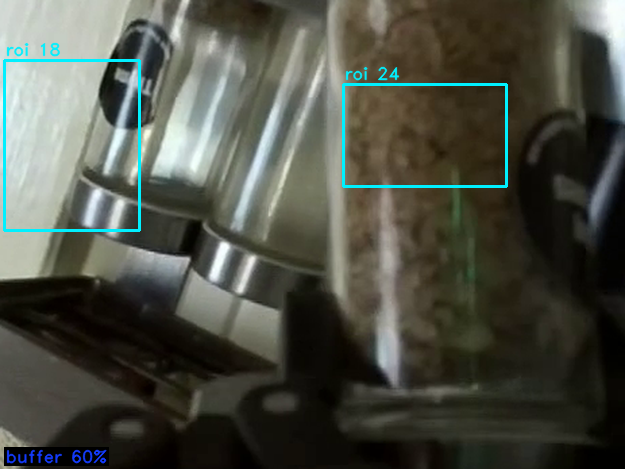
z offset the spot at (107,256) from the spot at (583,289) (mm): 186
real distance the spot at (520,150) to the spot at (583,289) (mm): 24
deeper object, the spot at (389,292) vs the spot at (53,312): spot at (53,312)
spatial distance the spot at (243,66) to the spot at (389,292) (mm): 162
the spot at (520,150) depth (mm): 158
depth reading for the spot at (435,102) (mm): 160
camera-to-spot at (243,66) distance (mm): 300
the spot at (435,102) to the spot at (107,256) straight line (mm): 208
